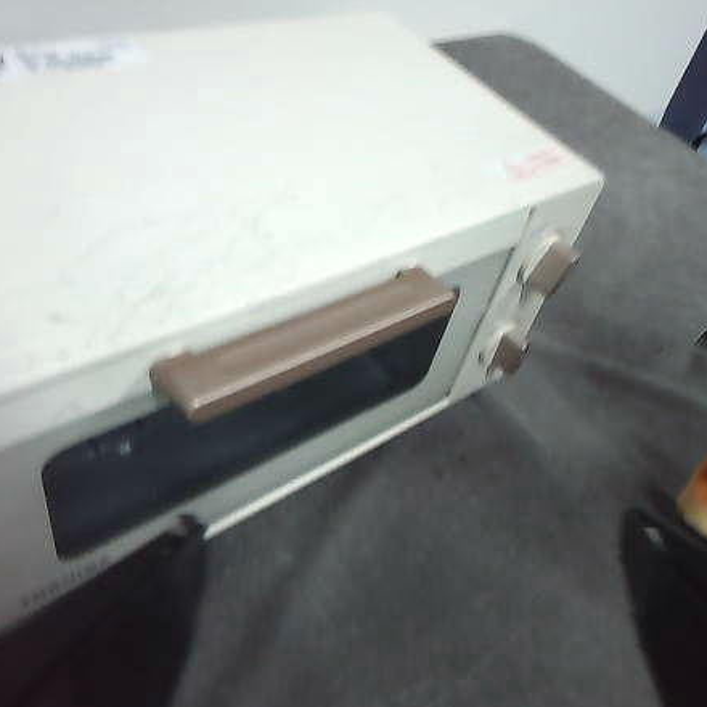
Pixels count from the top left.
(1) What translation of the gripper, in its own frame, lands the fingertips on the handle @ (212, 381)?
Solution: Left: 7 cm, down: 3 cm, forward: 14 cm.
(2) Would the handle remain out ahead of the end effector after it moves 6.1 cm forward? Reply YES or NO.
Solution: YES.
